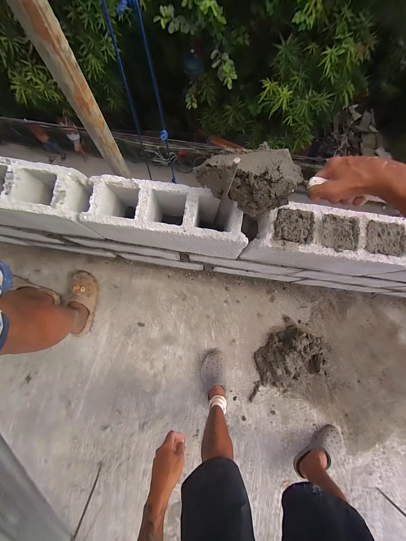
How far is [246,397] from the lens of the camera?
1034mm

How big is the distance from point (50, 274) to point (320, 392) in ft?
4.82

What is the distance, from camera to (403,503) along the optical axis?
992mm

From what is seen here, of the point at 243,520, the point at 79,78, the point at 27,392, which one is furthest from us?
the point at 27,392

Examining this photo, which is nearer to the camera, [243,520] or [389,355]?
[243,520]

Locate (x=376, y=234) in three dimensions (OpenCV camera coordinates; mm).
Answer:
(416, -86, 498)

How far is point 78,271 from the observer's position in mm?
1023

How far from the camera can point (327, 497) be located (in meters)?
0.54

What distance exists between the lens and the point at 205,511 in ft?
1.52

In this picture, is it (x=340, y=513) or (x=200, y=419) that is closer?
(x=340, y=513)

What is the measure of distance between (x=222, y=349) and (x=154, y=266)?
0.55 m

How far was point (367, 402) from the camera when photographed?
3.442 ft

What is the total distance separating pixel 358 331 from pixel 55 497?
65.23 inches

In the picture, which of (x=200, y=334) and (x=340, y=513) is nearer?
(x=340, y=513)

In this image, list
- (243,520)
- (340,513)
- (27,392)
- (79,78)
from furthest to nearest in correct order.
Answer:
(27,392), (340,513), (243,520), (79,78)

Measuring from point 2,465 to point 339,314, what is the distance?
1.29 m

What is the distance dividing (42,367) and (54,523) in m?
0.61

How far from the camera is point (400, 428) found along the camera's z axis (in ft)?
3.40

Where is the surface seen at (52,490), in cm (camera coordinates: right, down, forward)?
(-68.8, 100.4, 94.9)

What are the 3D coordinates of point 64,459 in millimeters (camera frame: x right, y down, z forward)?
(-653, 891, 982)

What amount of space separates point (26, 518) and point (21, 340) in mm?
384

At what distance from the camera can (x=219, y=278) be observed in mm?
1097

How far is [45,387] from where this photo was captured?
0.99 meters
